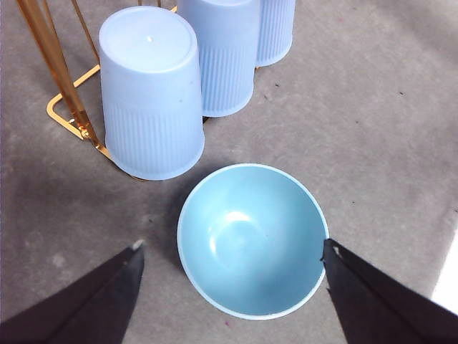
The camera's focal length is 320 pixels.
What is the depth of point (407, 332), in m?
0.071
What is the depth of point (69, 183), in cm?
30.4
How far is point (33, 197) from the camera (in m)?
0.294
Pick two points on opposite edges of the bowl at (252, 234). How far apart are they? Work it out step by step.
Actual size ≈ 12.0 cm
Opposite edges: (243, 318), (260, 165)
Apparent size = sqrt((260 - 243)^2 + (318 - 165)^2) = 154 px
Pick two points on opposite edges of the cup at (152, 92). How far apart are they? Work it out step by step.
Actual size ≈ 6.4 cm
Opposite edges: (102, 96), (200, 89)
Apparent size = sqrt((200 - 102)^2 + (96 - 89)^2) = 98 px
